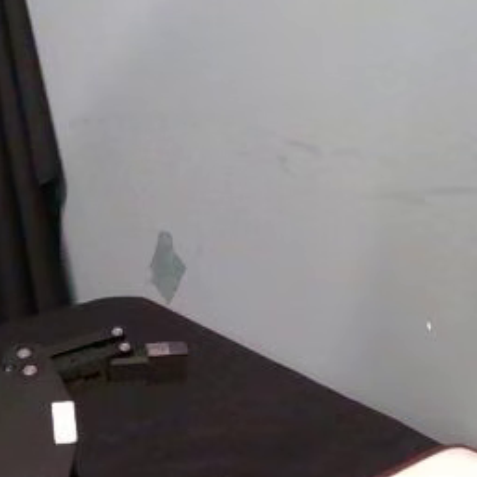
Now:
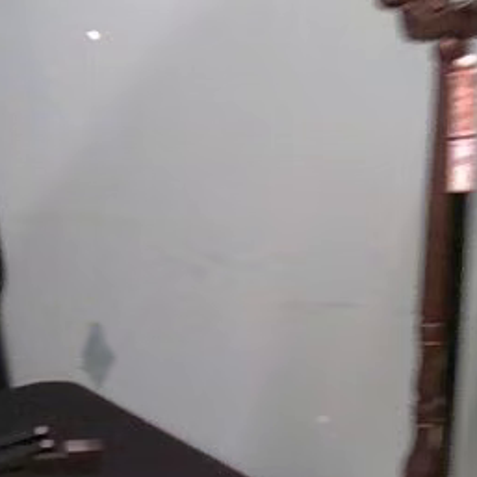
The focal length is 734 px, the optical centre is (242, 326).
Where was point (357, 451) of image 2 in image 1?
[469, 362]
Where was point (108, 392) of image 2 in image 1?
[179, 306]
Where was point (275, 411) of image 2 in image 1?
[370, 318]
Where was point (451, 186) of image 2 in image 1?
out of view
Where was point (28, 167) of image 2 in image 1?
[85, 63]
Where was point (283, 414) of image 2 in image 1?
[379, 322]
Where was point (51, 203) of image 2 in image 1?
[111, 100]
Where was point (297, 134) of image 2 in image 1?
out of view
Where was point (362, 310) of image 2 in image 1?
out of view
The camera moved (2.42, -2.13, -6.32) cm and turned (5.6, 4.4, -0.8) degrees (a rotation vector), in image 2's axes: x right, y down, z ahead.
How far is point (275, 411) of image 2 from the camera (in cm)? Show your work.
Same point in image 1: (370, 318)
Lens distortion: small
Without the rotation = (370, 318) rotated by (-5.6, -4.4, 0.8) degrees = (313, 391)
Shift in x = 313 - 275 = 38 px
Pixels from centre = 313 - 242 = 71 px
Depth = (focal length × move right - pixels from centre × move ahead) / shift = (734 × 2.42 - 71 × (-6.32)) / 38 = (1776.28 - (-448.72)) / 38 = 2225 / 38 = 58.6 cm
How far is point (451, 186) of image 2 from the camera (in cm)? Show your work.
Same point in image 1: out of view, so can't triangulate
Estimated depth ≈ 28.4 cm
